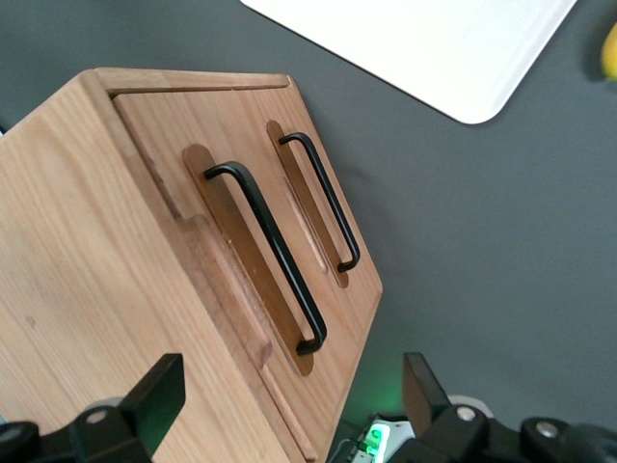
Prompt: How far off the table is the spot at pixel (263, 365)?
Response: about 31.8 cm

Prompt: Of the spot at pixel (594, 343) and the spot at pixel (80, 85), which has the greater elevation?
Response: the spot at pixel (80, 85)

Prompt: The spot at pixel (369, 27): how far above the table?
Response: about 0.0 cm

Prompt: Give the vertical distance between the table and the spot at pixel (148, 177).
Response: about 32.8 cm

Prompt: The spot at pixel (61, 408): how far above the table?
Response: about 34.9 cm

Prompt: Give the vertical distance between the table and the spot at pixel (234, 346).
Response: about 33.3 cm

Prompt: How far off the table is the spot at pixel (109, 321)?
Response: about 34.4 cm

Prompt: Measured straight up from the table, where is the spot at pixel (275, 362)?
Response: about 30.6 cm

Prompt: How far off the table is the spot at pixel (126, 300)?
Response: about 34.3 cm

